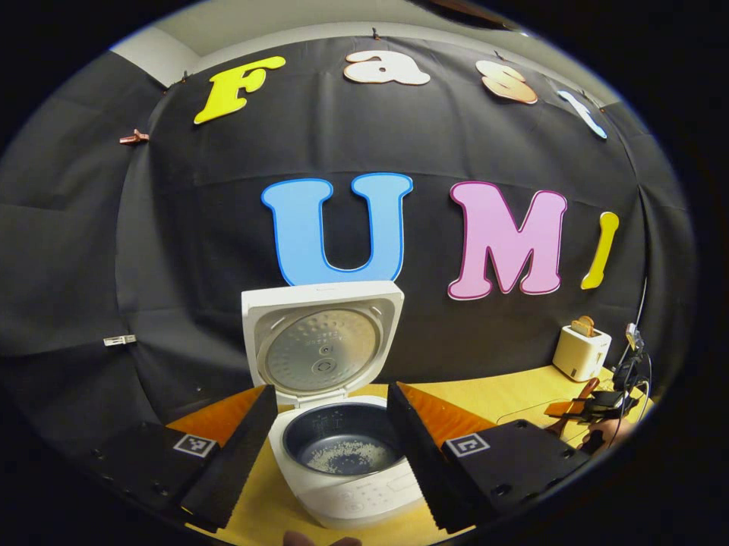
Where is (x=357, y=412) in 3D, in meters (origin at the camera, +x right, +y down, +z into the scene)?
(-0.004, 0.291, 0.378)

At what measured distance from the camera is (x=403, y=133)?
1.541 feet

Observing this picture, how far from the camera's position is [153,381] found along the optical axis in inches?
17.94

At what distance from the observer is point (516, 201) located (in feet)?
1.570

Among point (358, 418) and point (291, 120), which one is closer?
point (358, 418)

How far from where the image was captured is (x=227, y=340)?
616 millimetres

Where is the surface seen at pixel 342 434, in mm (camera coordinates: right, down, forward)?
(-30, 364, 381)

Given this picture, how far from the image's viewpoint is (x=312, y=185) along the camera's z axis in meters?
0.494

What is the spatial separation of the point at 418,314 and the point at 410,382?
0.893ft

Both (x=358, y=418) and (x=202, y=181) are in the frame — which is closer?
(x=358, y=418)

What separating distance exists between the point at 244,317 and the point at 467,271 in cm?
47.2

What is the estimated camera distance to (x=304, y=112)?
464 millimetres

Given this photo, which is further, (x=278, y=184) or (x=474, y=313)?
(x=474, y=313)

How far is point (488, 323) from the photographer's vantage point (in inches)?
22.86

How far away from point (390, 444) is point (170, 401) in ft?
2.234

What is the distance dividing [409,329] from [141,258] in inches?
31.05

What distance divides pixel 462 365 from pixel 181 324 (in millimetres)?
858

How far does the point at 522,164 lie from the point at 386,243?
1.406 ft

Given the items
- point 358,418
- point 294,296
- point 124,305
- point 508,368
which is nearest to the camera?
point 294,296

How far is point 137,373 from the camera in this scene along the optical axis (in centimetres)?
41.2

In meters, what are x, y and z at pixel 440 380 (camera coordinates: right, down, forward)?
(0.245, 0.367, 0.655)

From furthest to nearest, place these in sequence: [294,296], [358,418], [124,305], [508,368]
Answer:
1. [508,368]
2. [124,305]
3. [358,418]
4. [294,296]

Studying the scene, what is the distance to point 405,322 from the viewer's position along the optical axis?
0.579 m
